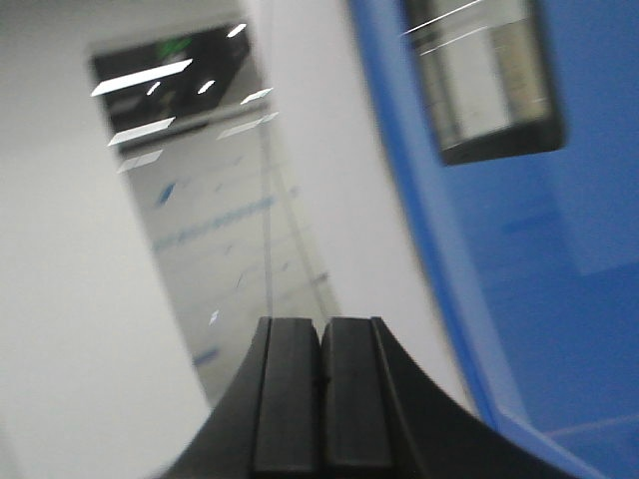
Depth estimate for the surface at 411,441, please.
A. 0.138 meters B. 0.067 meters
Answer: B
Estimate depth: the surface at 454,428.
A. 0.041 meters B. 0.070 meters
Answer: B
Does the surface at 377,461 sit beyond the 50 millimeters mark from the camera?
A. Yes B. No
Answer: A
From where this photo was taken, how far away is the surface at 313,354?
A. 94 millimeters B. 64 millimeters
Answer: A
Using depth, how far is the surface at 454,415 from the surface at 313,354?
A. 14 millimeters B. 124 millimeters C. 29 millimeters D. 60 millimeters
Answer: C
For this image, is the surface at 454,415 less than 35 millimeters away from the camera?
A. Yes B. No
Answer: B
